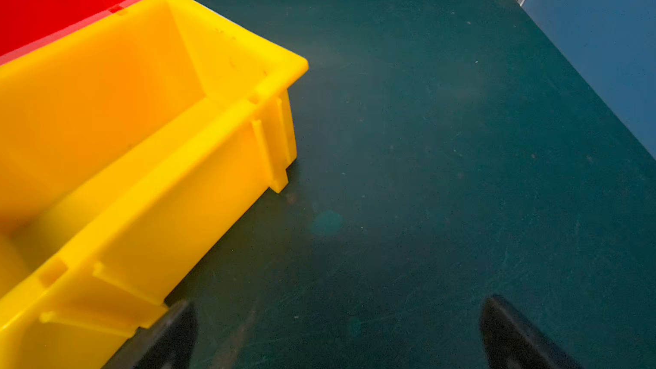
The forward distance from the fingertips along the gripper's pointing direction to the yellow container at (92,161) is 10.4cm.
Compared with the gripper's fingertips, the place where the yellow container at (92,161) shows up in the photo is higher.
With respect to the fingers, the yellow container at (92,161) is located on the left.
